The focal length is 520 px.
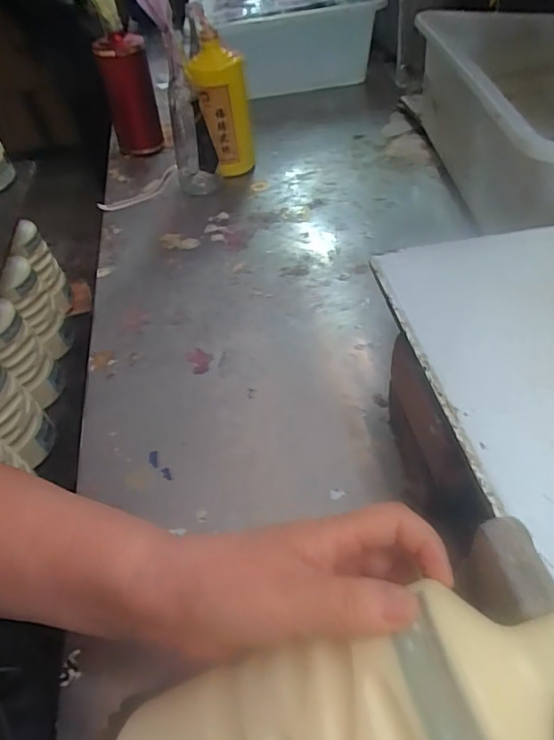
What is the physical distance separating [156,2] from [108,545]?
0.609 m

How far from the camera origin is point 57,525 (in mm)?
292

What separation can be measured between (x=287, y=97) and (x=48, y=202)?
1001mm

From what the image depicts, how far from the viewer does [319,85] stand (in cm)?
103.9

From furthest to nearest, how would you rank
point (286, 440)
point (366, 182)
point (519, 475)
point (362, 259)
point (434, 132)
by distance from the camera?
point (434, 132)
point (366, 182)
point (362, 259)
point (286, 440)
point (519, 475)

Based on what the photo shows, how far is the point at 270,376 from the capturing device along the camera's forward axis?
0.542m

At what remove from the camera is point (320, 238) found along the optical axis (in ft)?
2.321

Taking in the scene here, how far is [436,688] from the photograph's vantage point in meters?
0.195

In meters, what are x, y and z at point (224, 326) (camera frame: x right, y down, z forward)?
(-0.060, -0.050, 0.598)

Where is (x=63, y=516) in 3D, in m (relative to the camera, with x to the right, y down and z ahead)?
(-0.122, 0.084, 0.298)

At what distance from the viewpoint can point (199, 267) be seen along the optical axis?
67.6 centimetres

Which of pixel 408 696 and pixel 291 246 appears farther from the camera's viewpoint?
pixel 291 246

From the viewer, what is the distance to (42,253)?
0.937 meters

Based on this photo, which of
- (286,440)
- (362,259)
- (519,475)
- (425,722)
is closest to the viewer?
(425,722)

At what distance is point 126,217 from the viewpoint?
0.763m

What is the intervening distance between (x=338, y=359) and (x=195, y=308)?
0.614 ft

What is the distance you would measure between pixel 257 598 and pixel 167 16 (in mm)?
654

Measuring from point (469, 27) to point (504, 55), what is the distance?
3.08 inches

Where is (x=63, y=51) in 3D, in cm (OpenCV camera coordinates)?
(-51.6, -77.0, 126.1)

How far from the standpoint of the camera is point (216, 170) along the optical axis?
2.703 ft

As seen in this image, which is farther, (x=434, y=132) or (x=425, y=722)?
(x=434, y=132)

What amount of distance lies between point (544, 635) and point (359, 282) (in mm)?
481

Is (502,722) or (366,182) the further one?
(366,182)
